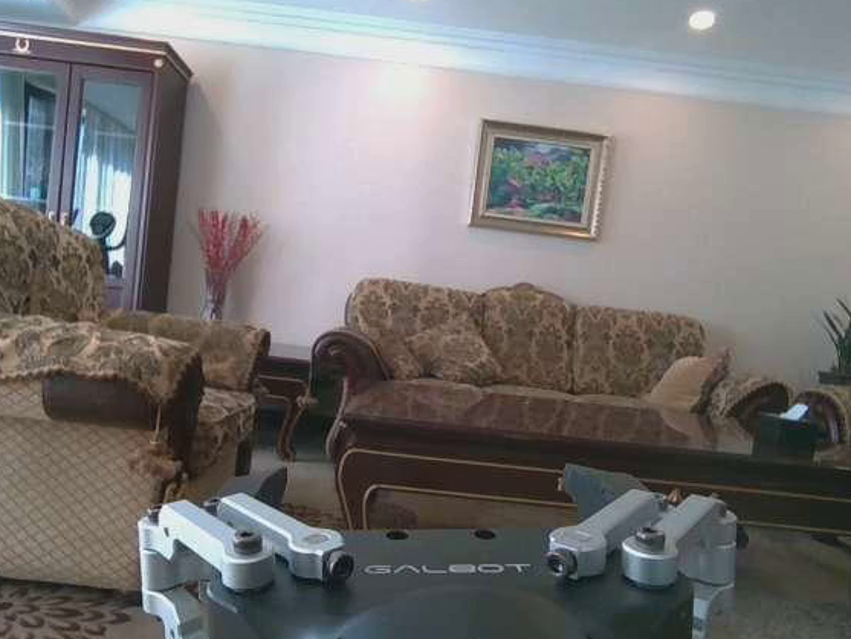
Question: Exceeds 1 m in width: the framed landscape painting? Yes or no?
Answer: No.

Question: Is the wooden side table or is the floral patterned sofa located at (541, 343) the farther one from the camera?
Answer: floral patterned sofa

